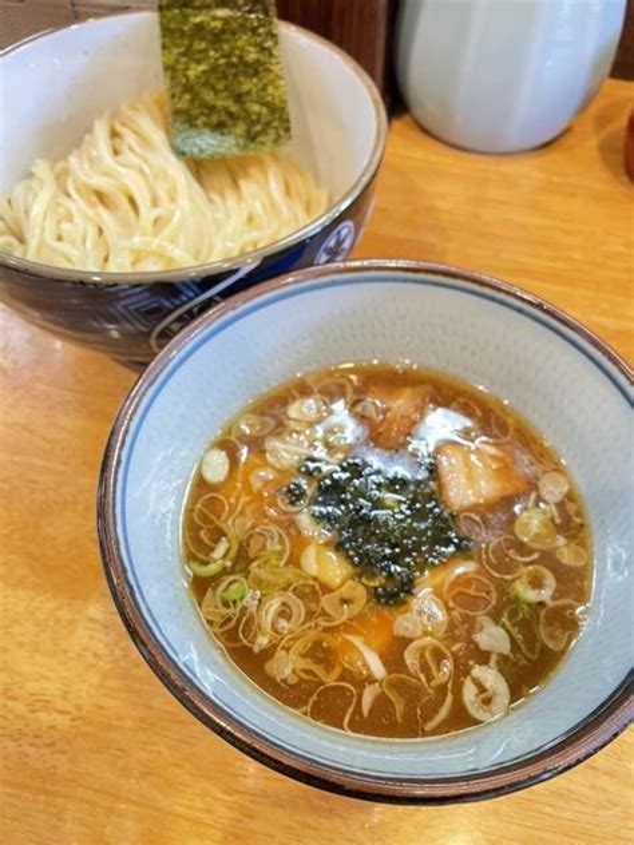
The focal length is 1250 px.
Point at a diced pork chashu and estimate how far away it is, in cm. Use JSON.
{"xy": [476, 475], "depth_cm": 36.9}
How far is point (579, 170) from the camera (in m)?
0.49
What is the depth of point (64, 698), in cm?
34.3
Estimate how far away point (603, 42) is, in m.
0.46
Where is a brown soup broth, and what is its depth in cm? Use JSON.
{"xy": [388, 550], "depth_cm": 35.5}
